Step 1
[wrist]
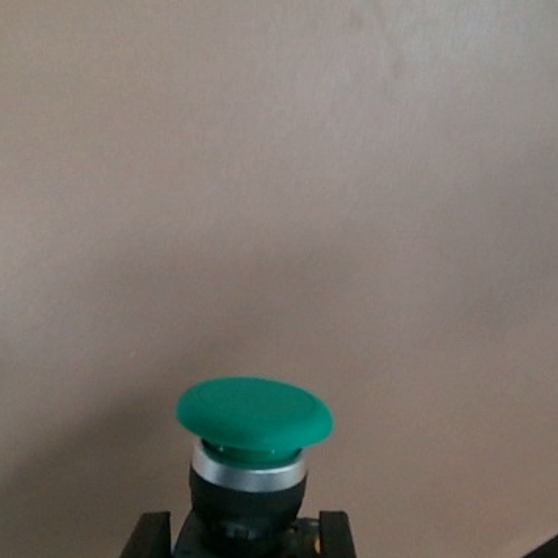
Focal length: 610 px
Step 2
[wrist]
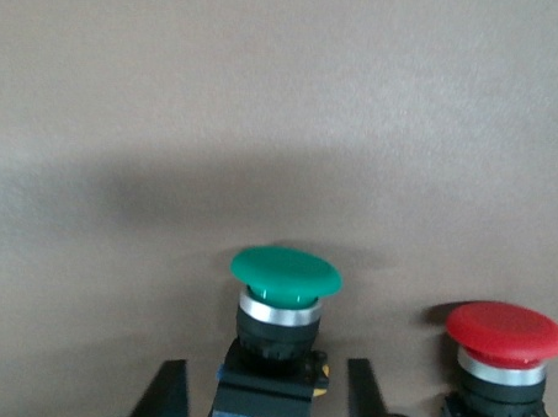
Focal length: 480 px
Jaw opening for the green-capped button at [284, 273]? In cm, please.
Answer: 3.7
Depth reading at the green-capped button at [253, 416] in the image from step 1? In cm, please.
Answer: 13.9
